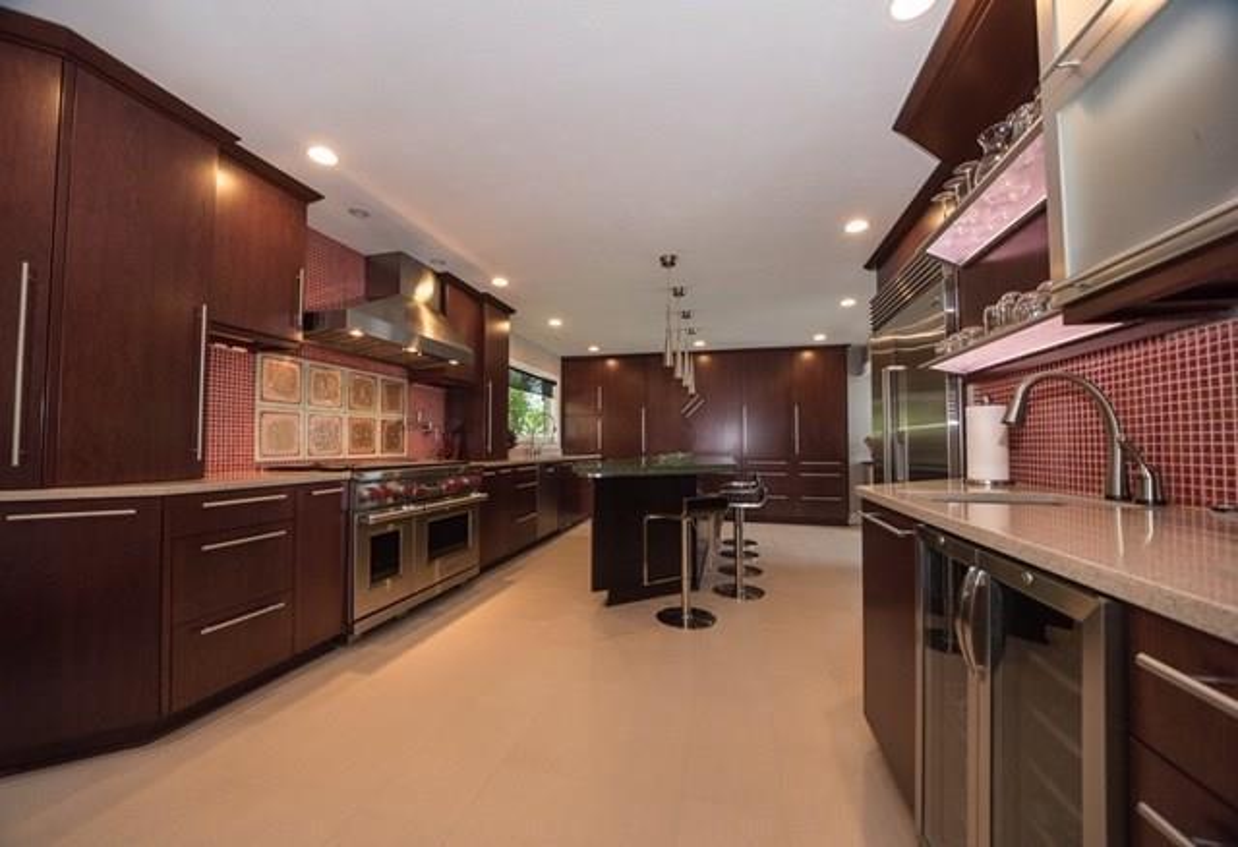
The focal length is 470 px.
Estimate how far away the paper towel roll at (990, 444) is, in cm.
179.2
